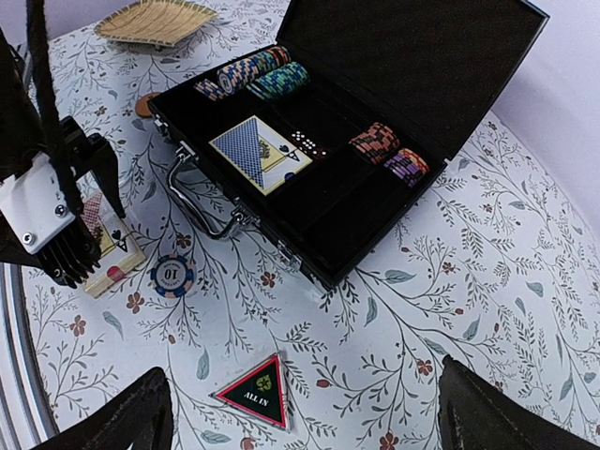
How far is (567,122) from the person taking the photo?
13.98 inches

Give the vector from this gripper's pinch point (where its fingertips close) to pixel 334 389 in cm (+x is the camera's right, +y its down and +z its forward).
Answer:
(2.5, 8.4, 14.4)

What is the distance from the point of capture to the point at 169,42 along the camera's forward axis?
403 mm

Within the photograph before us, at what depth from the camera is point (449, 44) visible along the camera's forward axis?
27.7cm

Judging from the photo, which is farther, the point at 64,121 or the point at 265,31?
the point at 265,31

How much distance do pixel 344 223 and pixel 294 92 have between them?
19.0 centimetres

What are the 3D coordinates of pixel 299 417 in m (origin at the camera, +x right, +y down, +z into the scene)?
(-0.002, 0.155, 0.223)

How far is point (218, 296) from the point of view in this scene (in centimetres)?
26.5

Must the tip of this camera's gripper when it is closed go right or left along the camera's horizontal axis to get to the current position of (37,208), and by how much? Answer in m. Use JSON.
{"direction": "left", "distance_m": 0.149}

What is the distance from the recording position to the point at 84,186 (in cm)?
30.0

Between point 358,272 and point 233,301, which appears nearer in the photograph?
point 233,301

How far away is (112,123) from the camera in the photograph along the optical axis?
350 millimetres

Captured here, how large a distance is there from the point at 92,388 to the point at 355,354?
0.232 metres

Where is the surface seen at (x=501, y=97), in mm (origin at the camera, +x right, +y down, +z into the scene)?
(341, -214, 445)

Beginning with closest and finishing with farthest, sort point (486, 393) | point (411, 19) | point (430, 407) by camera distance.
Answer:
point (486, 393), point (430, 407), point (411, 19)

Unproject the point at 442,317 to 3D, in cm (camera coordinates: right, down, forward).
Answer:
(13.5, 9.0, 27.8)

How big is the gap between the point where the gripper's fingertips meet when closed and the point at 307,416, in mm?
166

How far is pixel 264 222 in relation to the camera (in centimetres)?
27.1

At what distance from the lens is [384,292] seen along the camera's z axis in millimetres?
285

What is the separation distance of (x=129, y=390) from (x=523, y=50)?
14.79 inches

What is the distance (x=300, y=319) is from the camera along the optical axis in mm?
265

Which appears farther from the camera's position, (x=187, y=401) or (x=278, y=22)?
(x=278, y=22)

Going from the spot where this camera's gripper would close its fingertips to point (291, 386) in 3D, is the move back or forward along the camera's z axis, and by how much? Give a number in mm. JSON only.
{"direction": "forward", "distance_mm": 142}

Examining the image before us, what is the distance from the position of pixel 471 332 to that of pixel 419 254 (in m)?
0.096

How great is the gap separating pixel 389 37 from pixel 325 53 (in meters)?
0.094

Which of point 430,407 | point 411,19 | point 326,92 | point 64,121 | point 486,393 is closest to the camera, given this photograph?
point 486,393

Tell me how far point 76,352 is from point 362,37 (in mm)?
456
